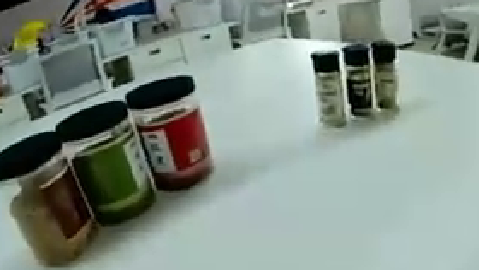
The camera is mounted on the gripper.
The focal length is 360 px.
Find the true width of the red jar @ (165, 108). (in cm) 7.1 cm.
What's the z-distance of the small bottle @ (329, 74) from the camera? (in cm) 47.3 cm.
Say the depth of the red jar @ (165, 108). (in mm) 387 mm.
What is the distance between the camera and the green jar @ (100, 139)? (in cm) 34.8 cm.
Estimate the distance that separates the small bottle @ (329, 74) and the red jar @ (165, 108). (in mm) 233 mm.
